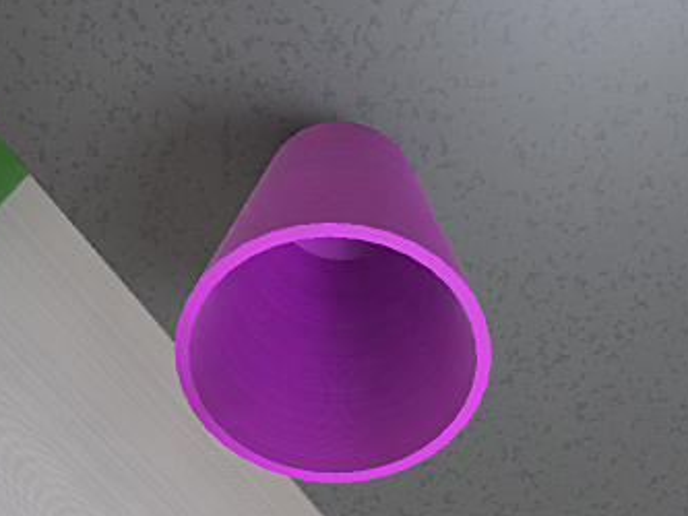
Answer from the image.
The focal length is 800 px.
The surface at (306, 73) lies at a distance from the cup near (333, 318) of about 2.9 in.
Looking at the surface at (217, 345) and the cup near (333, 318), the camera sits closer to the surface at (217, 345).
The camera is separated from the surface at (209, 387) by 7.4 in.
